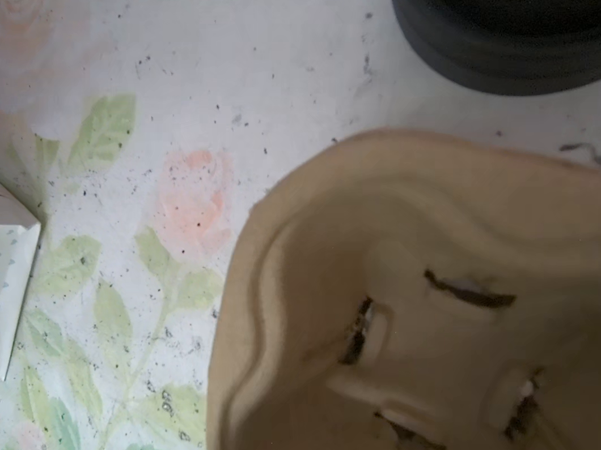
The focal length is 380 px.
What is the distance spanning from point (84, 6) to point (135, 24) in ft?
0.114

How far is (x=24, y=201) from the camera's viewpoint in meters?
0.210

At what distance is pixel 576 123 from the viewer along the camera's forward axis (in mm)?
123

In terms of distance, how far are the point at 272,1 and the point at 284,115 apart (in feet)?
0.133

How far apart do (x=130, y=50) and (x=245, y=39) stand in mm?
61

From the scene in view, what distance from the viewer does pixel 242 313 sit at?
3.41 inches

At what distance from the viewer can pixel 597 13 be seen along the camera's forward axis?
0.096 metres

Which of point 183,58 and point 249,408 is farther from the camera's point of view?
point 183,58

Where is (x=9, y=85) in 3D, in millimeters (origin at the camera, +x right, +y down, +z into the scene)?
(-167, -74, 212)

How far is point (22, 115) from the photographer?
0.682 feet

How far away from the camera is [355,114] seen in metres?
0.146

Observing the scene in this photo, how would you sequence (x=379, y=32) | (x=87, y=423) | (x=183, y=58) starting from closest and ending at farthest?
(x=379, y=32), (x=183, y=58), (x=87, y=423)

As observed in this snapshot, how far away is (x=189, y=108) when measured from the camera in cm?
17.0

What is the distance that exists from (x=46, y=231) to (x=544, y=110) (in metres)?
0.232

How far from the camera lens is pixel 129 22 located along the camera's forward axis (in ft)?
0.594

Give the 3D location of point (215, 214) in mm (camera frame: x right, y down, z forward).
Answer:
(-38, -3, 166)

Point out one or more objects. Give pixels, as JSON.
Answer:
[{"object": "tan moulded-pulp two-cup carrier", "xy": [493, 327]}]

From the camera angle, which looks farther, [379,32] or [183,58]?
[183,58]
